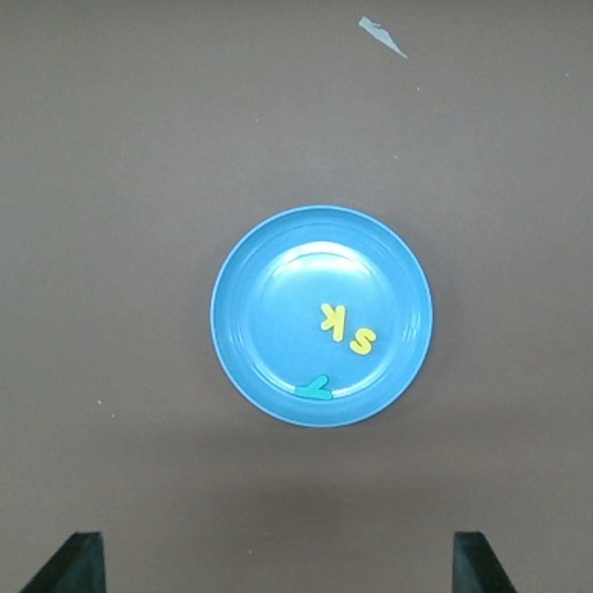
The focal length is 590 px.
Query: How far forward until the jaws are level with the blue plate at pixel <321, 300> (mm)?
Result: 384 mm
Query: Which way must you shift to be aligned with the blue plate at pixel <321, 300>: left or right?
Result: right
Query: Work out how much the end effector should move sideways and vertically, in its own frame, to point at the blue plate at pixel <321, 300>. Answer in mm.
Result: 13 mm to the right, 48 mm up
